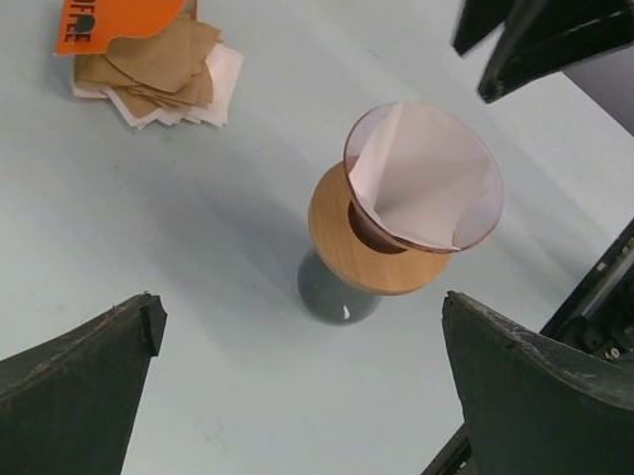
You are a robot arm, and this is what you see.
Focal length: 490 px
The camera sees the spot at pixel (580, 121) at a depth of 72.0 cm.
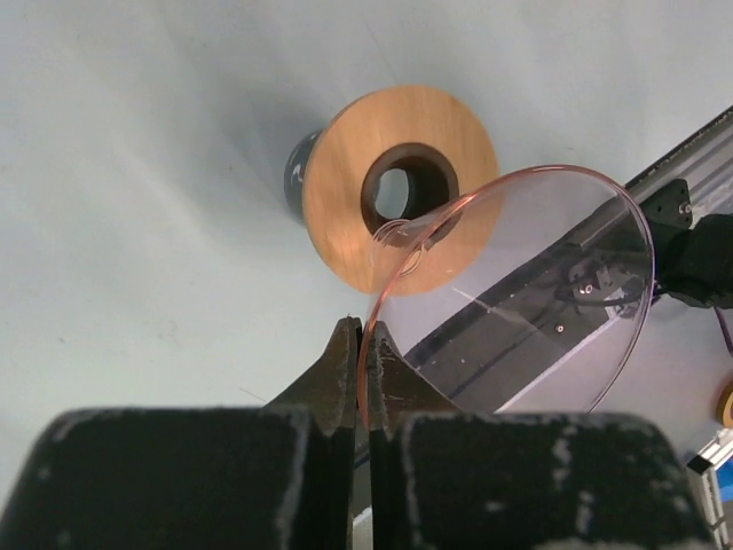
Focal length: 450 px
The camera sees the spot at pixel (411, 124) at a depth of 24.2 cm.
